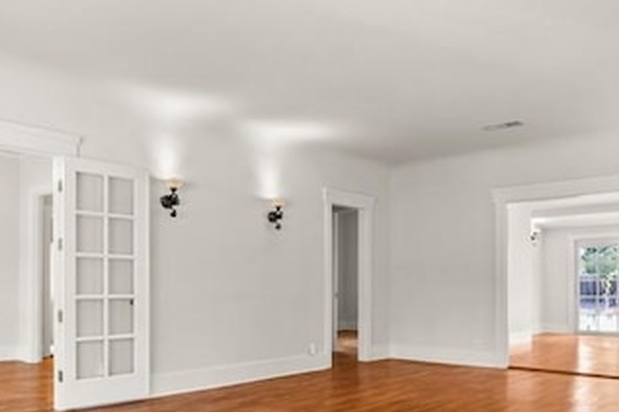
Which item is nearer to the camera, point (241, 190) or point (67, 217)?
point (67, 217)

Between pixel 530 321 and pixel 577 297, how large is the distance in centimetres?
220

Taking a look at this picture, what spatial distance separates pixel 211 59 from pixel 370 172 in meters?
4.22

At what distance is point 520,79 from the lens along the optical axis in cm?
523

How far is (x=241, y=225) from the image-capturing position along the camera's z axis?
6623mm

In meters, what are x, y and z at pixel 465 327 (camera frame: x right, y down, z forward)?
(2.13, 1.67, 7.92)

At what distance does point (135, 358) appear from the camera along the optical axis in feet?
17.2

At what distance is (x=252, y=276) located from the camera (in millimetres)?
6662

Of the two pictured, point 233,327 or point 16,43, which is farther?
point 233,327

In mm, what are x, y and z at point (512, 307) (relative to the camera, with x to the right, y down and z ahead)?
(3613, 1846, 10432)

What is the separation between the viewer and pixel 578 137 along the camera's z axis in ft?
23.7

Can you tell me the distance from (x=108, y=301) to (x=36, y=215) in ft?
11.9

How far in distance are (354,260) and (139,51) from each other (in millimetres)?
9079

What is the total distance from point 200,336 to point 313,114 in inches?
101

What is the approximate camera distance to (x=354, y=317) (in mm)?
12839

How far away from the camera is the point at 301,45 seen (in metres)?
4.45

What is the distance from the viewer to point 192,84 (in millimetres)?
5150

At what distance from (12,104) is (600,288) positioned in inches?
491

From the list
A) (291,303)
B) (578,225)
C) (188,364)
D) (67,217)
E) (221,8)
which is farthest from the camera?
(578,225)

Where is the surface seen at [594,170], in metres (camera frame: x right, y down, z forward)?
(3.35, -0.38, 7.16)

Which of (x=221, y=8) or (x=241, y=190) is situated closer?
(x=221, y=8)

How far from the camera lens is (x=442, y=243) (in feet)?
27.3

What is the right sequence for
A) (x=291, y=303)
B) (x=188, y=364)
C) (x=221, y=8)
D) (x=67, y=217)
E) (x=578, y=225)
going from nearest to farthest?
1. (x=221, y=8)
2. (x=67, y=217)
3. (x=188, y=364)
4. (x=291, y=303)
5. (x=578, y=225)
